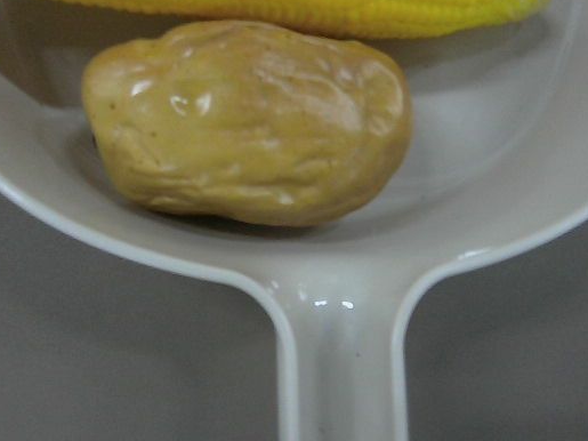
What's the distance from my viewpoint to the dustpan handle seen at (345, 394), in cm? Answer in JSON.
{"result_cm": 11.6}
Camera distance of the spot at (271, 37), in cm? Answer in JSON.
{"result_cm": 13.7}
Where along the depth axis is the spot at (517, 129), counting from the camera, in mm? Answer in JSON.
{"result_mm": 190}
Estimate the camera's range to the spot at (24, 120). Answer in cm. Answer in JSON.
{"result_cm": 15.6}
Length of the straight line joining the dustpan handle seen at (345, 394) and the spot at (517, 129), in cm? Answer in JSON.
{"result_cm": 12.4}
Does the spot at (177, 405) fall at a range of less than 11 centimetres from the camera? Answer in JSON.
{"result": false}
